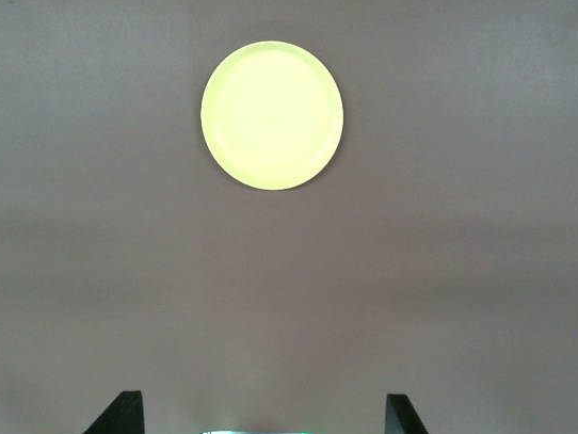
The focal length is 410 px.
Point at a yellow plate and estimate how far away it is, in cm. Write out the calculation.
Pixel: (270, 106)
Endpoints: (220, 63), (324, 167)
Apparent size = sqrt((324 - 220)^2 + (167 - 63)^2) = 147 px
Physical size: about 18.5 cm
Distance from the camera = focal length * physical size / apparent size = 410 * 18.5 / 147 = 51.6 cm
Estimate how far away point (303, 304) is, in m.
0.633
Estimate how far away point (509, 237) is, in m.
0.597
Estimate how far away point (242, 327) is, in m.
0.646
